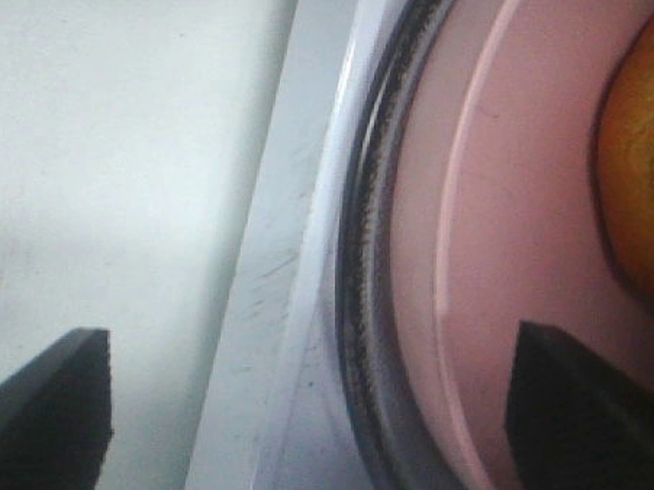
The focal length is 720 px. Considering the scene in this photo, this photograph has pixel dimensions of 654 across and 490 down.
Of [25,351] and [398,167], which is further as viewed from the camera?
[25,351]

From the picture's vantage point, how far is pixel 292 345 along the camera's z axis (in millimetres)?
175

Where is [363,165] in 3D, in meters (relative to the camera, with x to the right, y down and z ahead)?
(0.008, -0.018, 0.168)

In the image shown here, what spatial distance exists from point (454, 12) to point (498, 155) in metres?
0.050

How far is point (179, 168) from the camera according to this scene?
202 millimetres

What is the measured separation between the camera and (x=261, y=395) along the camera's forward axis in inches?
6.97

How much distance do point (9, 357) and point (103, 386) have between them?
84mm

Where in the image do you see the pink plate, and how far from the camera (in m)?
(531, 234), 0.209 m

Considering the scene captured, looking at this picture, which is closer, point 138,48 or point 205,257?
point 138,48

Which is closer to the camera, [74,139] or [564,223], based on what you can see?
[74,139]

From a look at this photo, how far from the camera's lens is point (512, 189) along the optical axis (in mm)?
201

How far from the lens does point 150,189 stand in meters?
0.198

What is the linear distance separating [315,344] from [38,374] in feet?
0.302

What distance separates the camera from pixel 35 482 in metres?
0.091

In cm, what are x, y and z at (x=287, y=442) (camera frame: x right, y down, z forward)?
(-1.0, 4.9, 18.4)

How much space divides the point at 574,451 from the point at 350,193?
8.5 centimetres

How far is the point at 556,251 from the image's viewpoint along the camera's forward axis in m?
0.217

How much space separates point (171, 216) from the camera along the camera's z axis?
0.204 metres
